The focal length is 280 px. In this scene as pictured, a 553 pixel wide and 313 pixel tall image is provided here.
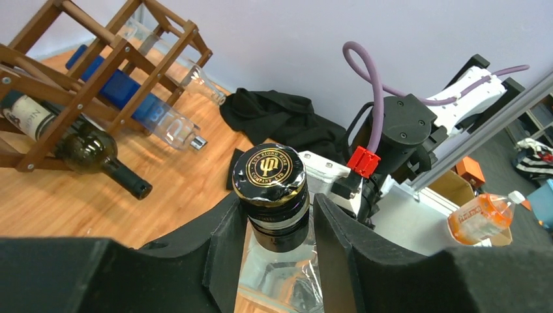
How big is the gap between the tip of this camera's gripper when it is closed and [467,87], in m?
0.389

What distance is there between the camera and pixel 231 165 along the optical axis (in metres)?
0.645

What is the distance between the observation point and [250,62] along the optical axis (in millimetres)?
832

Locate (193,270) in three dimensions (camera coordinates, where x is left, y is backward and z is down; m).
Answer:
(0.019, -0.061, 0.024)

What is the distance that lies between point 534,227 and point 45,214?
4.217 metres

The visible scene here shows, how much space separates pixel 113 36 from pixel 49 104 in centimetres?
14.9

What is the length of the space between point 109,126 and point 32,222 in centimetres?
18.1

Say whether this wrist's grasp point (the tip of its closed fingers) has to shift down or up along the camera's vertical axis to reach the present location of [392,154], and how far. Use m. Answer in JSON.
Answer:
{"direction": "up", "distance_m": 0.023}

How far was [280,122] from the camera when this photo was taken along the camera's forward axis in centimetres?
74.4

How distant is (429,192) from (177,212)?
2.641 ft

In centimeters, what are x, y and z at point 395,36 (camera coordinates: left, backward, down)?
(-27.6, -67.6, -29.7)

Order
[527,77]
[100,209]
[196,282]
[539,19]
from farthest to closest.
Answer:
[527,77] > [539,19] > [100,209] > [196,282]

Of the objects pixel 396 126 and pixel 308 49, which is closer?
pixel 396 126

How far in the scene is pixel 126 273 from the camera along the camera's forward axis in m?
0.040

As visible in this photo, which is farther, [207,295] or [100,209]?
[100,209]

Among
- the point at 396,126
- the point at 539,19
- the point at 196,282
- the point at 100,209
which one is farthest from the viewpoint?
the point at 539,19

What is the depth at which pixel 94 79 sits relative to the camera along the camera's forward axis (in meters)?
0.384

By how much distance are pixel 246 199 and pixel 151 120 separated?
48.9 cm

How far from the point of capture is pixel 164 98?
0.648 metres

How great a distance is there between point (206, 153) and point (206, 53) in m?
0.217

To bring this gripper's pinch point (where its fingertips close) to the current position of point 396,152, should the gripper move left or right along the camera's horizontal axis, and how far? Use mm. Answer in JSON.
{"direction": "right", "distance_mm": 109}

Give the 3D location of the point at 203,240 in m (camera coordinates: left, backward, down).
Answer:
(0.022, -0.079, 0.023)

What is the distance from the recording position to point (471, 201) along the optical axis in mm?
810

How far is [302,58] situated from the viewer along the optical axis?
779mm

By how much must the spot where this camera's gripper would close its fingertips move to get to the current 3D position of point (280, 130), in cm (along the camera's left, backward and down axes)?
(0.1, -60.5, -9.7)

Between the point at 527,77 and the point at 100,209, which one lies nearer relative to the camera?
the point at 100,209

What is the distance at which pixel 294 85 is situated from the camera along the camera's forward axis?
834mm
